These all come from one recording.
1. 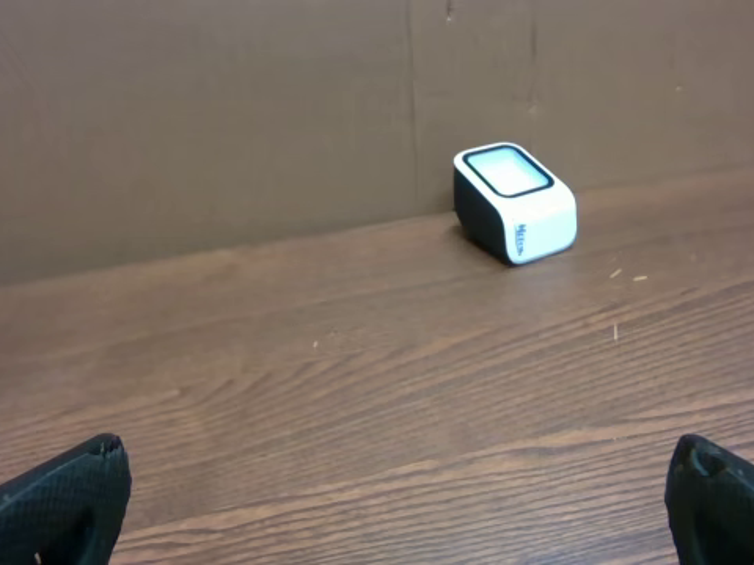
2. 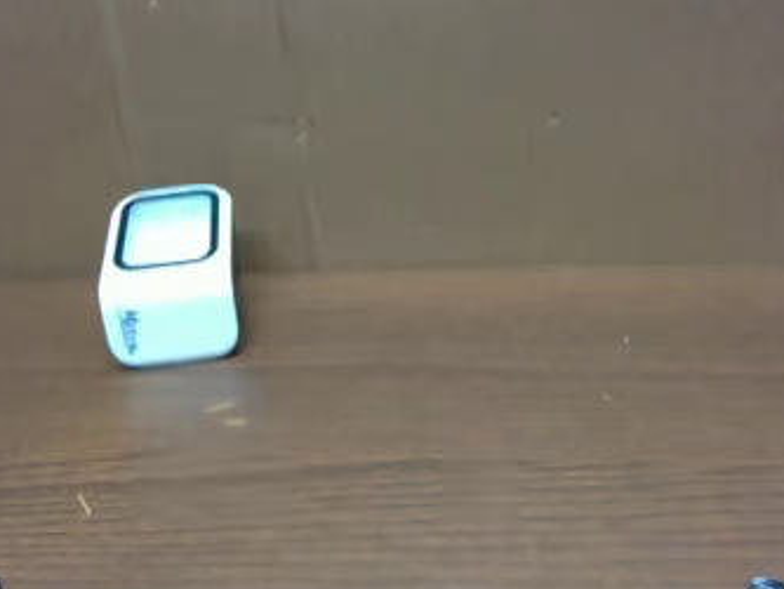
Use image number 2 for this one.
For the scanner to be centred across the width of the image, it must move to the right.
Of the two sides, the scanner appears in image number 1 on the right.
